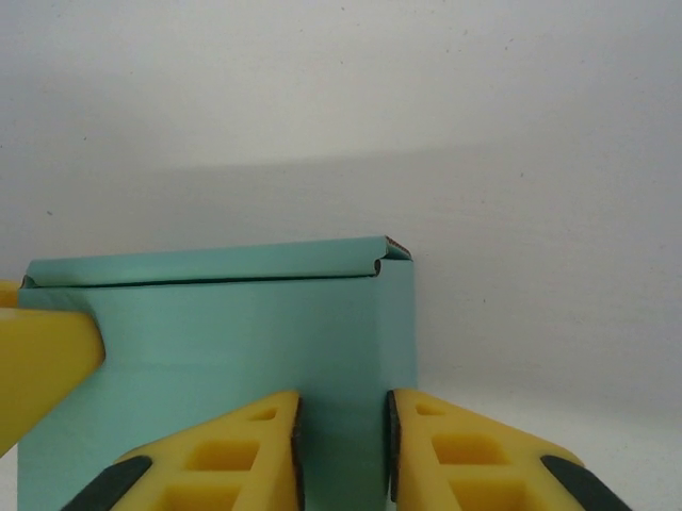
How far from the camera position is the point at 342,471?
0.09m

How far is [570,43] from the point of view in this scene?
4.43 inches

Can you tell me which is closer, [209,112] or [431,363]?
[431,363]

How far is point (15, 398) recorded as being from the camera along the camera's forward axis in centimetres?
9.6

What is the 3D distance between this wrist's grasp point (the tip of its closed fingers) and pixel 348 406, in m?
0.01

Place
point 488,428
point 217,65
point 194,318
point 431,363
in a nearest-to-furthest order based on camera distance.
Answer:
point 488,428 < point 194,318 < point 431,363 < point 217,65

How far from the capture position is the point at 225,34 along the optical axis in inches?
5.66

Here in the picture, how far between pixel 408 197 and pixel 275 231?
44 millimetres

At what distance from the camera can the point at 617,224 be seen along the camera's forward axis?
0.11 metres

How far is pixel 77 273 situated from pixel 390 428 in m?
0.09

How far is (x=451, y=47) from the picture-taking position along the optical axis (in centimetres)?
12.2

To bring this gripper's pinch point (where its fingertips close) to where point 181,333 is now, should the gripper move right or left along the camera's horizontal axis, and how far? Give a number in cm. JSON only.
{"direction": "left", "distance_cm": 4.0}

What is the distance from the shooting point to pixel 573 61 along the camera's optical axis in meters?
0.11

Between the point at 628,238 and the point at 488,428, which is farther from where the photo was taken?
the point at 628,238

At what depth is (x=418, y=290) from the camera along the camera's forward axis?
0.12m

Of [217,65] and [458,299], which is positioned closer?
[458,299]

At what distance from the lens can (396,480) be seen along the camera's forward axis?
83mm

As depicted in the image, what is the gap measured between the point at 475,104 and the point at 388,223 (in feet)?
0.14

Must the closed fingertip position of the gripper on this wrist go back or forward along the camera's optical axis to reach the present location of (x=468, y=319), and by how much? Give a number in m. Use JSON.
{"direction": "forward", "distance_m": 0.024}

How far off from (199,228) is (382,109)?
0.07 m

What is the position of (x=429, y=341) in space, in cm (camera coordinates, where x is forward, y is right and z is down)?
(12.0, 2.5, 2.5)

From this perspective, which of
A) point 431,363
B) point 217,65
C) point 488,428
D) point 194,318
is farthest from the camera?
point 217,65

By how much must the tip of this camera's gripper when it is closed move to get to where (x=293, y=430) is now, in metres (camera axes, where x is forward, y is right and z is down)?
(-0.018, -0.010, -0.003)

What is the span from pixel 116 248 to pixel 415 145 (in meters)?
0.11

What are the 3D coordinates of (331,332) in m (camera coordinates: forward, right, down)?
(0.087, -0.002, 0.016)

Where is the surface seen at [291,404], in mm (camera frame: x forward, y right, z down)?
(84, -10, 30)
